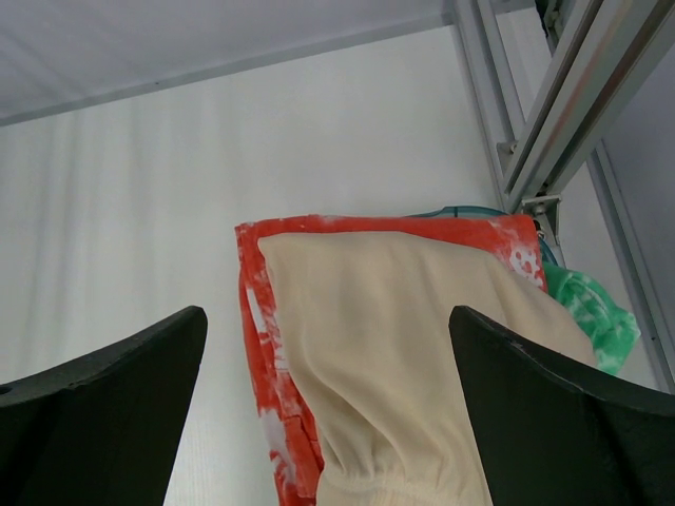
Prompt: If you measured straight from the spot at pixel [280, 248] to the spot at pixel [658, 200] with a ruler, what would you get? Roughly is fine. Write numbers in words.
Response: Three hundred eighty-seven millimetres

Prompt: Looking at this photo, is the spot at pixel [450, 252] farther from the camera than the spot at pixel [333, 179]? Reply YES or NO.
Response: NO

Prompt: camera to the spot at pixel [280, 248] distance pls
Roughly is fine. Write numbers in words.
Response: Three hundred three millimetres

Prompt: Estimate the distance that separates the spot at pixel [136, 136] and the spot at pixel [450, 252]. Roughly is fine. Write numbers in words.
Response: Four hundred ninety-six millimetres

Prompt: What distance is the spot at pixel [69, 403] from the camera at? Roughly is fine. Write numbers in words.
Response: Seventy-two millimetres

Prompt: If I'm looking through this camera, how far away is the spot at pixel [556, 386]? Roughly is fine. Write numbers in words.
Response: Seventy-nine millimetres

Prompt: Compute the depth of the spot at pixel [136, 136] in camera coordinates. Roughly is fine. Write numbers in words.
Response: Five hundred eighty-three millimetres

